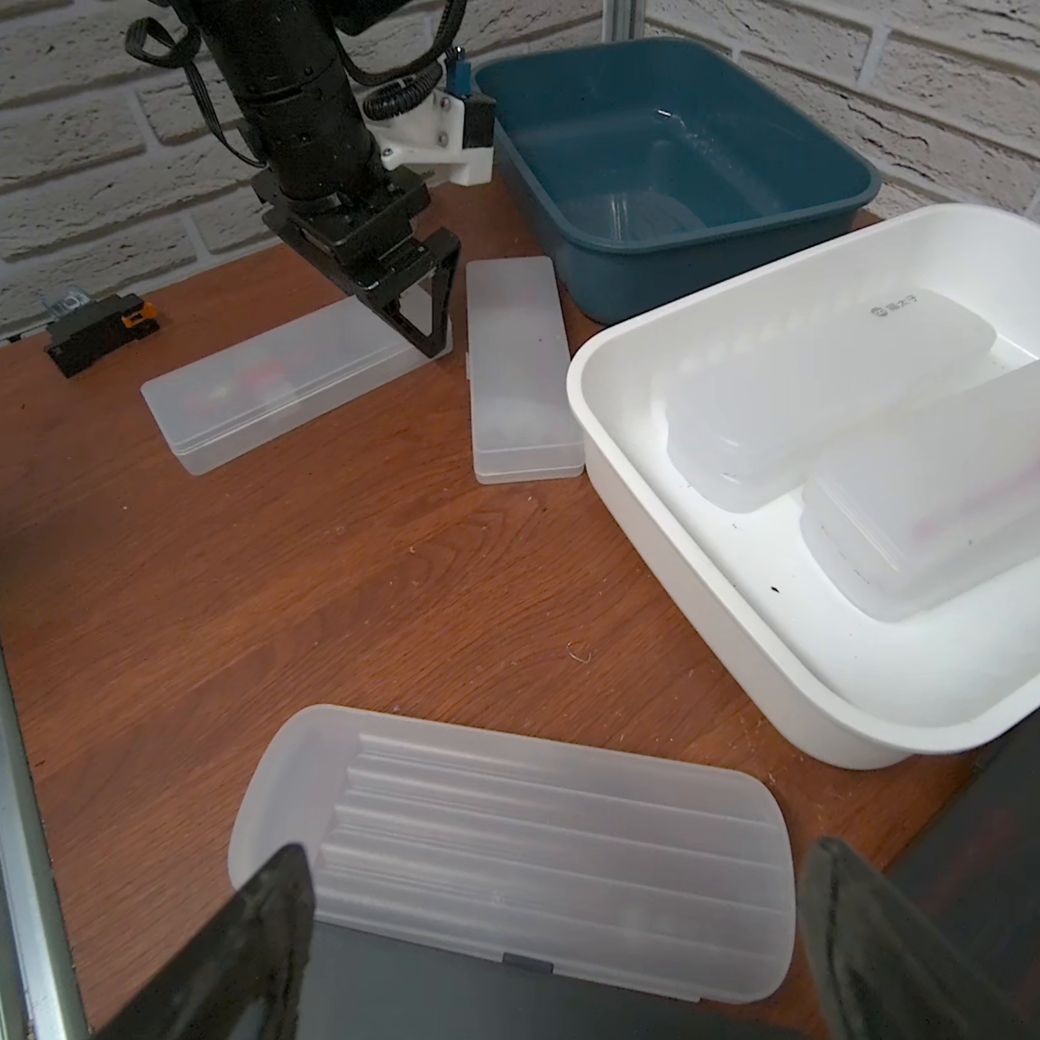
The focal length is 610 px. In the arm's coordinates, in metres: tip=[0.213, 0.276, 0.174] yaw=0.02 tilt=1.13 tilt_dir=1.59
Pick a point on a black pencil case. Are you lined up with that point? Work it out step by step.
Black pencil case: pixel (526, 1021)
Going straight down, the gripper lands at: (558, 968)
Offset right in the image ≈ -0.009 m
Offset up in the image ≈ -0.014 m
Image right, in the arm's axes = (cos(yaw), sin(yaw)) = (cos(0.02), sin(0.02)) = (1.000, 0.020)
Image up, in the arm's axes = (-sin(yaw), cos(yaw)) = (-0.020, 1.000)
Move = offset right × image right + offset up × image up = -0.009 × (1.000, 0.020) + (-0.014) × (-0.020, 1.000) = (-0.009, -0.014) m
Goal = tip + move = (0.213, 0.276) + (-0.009, -0.014) = (0.204, 0.262) m
Length of the move = √((-0.009)² + (-0.014)²) = 0.017 m
Lined up (within 0.02 m)? 0.017 < 0.02, so yes
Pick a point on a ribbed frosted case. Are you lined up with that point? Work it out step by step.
Ribbed frosted case: pixel (514, 843)
Going straight down, the gripper lands at: (558, 968)
Offset right in the image ≈ -0.018 m
Offset up in the image ≈ 0.038 m
Image right, in the arm's axes = (cos(yaw), sin(yaw)) = (cos(0.02), sin(0.02)) = (1.000, 0.020)
Image up, in the arm's axes = (-sin(yaw), cos(yaw)) = (-0.020, 1.000)
Move = offset right × image right + offset up × image up = -0.018 × (1.000, 0.020) + 0.038 × (-0.020, 1.000) = (-0.019, 0.038) m
Goal = tip + move = (0.213, 0.276) + (-0.019, 0.038) = (0.194, 0.314) m
Length of the move = √((-0.019)² + 0.038²) = 0.042 m
Lined up (within 0.02 m)? 0.042 ≥ 0.02, so no
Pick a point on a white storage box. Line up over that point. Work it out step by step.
White storage box: pixel (714, 580)
Going straight down, the gripper lands at: (558, 968)
Offset right in the image ≈ 0.060 m
Offset up in the image ≈ 0.119 m
Image right, in the arm's axes = (cos(yaw), sin(yaw)) = (cos(0.02), sin(0.02)) = (1.000, 0.020)
Image up, in the arm's axes = (-sin(yaw), cos(yaw)) = (-0.020, 1.000)
Move = offset right × image right + offset up × image up = 0.060 × (1.000, 0.020) + 0.119 × (-0.020, 1.000) = (0.058, 0.120) m
Goal = tip + move = (0.213, 0.276) + (0.058, 0.120) = (0.271, 0.396) m
Length of the move = √(0.058² + 0.120²) = 0.133 m
Lined up to begin with (within 0.02 m)? 0.133 ≥ 0.02, so no
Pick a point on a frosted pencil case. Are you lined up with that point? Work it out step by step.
Frosted pencil case: pixel (282, 389)
Going straight down, the gripper lands at: (558, 968)
Offset right in the image ≈ -0.184 m
Offset up in the image ≈ 0.290 m
Image right, in the arm's axes = (cos(yaw), sin(yaw)) = (cos(0.02), sin(0.02)) = (1.000, 0.020)
Image up, in the arm's axes = (-sin(yaw), cos(yaw)) = (-0.020, 1.000)
Move = offset right × image right + offset up × image up = -0.184 × (1.000, 0.020) + 0.290 × (-0.020, 1.000) = (-0.190, 0.286) m
Goal = tip + move = (0.213, 0.276) + (-0.190, 0.286) = (0.023, 0.562) m
Length of the move = √((-0.190)² + 0.286²) = 0.343 m
Lined up (within 0.02 m)? 0.343 ≥ 0.02, so no
